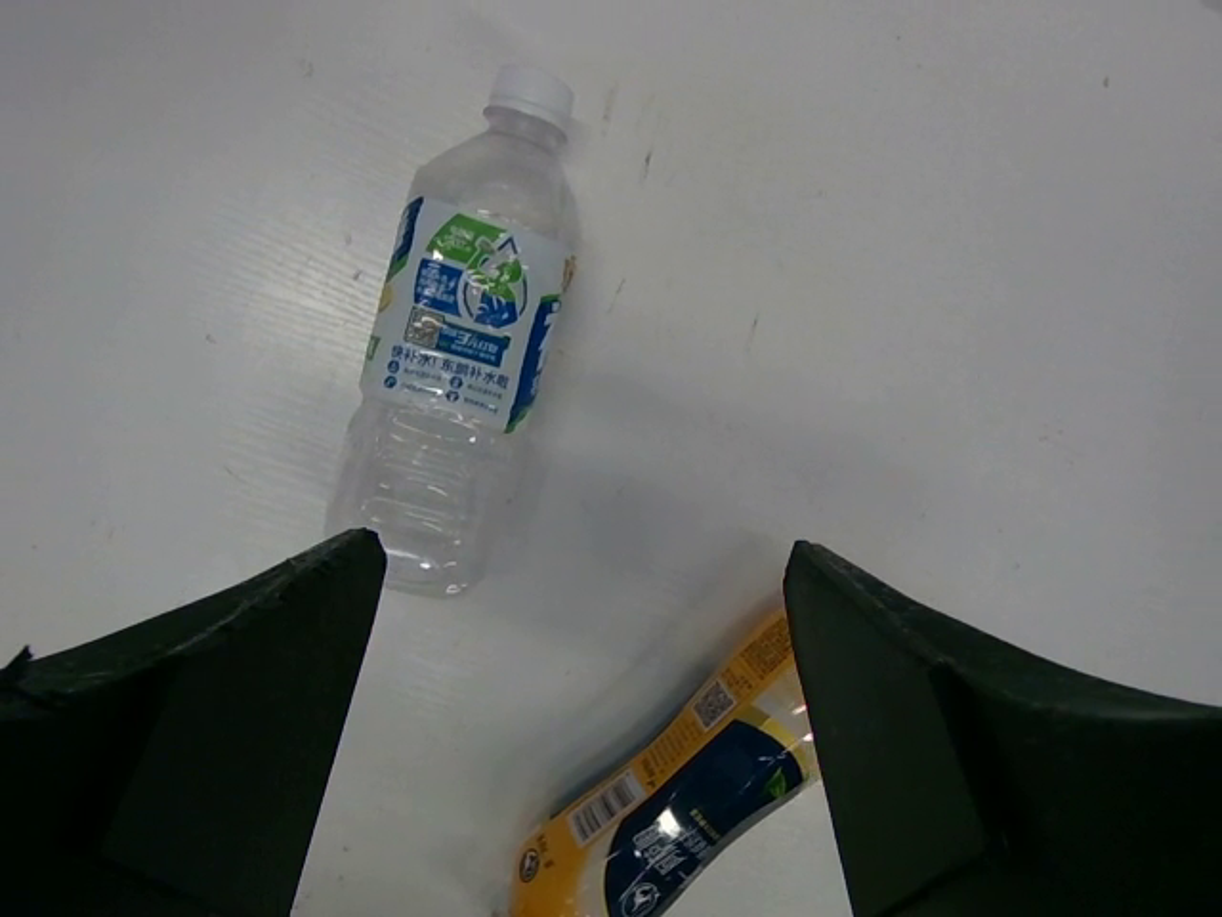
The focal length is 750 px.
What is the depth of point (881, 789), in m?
0.098
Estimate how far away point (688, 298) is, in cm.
33.3
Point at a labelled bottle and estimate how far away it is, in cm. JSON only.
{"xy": [482, 262], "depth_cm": 25.6}
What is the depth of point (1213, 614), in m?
0.400
